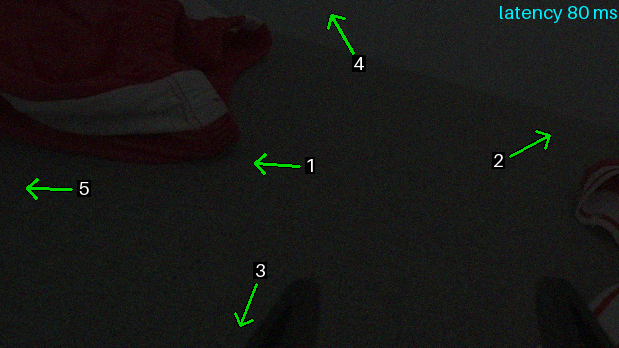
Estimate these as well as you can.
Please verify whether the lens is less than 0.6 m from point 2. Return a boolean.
True

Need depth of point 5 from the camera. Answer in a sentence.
From the look of it, point 5 is 0.234 m from the camera.

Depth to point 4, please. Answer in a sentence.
The distance between the lens and point 4 is 0.614 m.

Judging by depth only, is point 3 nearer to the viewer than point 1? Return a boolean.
True

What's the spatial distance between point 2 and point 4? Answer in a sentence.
The distance of point 2 from point 4 is about 0.324 m.

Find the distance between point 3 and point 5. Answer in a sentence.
Point 5 lies at a distance from point 3 of about 0.108 m.

